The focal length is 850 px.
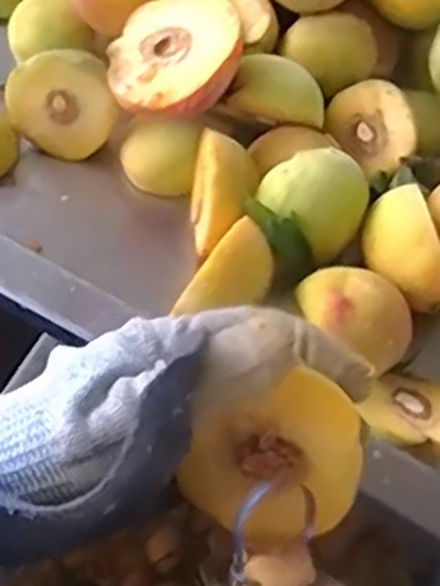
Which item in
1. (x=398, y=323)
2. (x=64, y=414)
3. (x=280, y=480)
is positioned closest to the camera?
(x=64, y=414)

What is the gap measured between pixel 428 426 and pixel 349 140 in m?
0.18

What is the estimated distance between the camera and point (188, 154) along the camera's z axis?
468 millimetres

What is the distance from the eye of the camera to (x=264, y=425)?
0.970ft

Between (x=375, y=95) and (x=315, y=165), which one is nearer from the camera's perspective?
(x=315, y=165)

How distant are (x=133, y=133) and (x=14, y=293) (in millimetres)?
140

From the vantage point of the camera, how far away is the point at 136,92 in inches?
17.50

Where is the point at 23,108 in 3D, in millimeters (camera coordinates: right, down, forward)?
(-109, -102, 473)

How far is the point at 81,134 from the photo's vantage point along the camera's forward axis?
48.0cm

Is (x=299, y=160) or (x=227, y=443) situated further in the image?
(x=299, y=160)

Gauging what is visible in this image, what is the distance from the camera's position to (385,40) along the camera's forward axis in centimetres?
53.2

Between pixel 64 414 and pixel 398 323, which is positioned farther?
pixel 398 323

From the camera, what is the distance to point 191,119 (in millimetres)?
460

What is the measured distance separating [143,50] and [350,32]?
0.400 feet

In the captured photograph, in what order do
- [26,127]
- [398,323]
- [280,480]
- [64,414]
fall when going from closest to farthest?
1. [64,414]
2. [280,480]
3. [398,323]
4. [26,127]

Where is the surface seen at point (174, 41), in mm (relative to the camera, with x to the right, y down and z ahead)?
(-24, -132, 456)

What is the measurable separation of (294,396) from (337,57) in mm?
272

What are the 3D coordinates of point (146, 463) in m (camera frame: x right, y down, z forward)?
(-0.023, 0.054, 0.269)

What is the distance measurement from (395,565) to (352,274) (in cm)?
43.4

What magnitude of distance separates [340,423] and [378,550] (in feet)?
1.71

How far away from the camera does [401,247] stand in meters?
0.43

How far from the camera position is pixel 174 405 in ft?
0.87

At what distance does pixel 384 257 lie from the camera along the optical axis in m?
0.43
